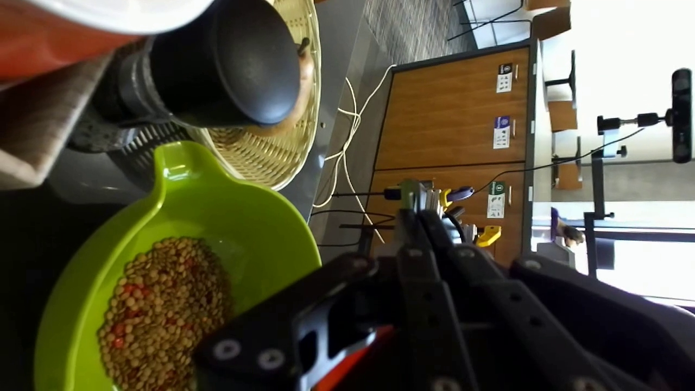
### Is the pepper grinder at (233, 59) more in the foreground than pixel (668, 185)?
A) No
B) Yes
B) Yes

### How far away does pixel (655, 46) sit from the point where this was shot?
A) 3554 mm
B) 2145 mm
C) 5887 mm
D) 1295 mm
A) 3554 mm

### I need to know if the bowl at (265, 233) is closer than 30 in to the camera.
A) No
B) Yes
B) Yes

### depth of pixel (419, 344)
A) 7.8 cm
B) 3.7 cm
A) 7.8 cm

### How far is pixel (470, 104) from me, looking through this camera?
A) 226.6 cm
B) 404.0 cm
A) 226.6 cm

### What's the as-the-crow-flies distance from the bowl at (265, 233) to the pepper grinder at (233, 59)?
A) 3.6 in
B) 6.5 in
B) 6.5 in

